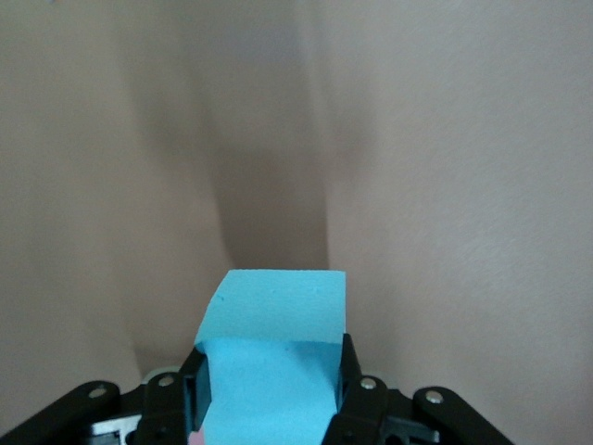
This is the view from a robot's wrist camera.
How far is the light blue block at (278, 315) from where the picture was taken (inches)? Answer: approx. 5.5 inches
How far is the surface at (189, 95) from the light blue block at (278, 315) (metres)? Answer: approx. 0.153 metres
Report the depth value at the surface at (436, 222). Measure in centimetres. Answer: approx. 21.3 centimetres
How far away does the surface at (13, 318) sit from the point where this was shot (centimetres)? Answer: approx. 31.5 centimetres
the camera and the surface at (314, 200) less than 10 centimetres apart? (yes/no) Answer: no
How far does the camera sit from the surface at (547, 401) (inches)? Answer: approx. 9.2 inches
